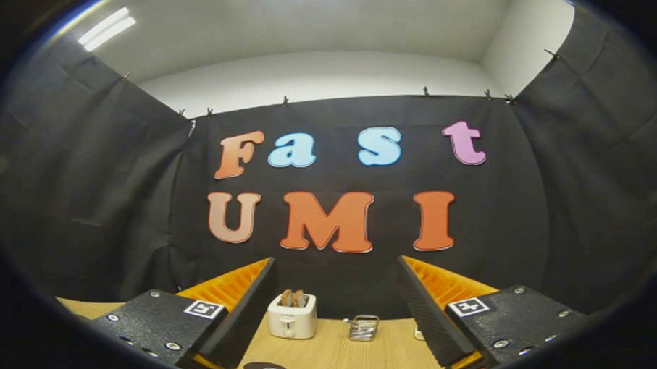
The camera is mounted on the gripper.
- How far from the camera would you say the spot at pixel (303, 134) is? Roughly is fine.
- ~104 centimetres
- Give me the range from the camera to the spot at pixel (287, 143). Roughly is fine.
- ~104 centimetres
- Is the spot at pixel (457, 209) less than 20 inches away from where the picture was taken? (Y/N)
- N
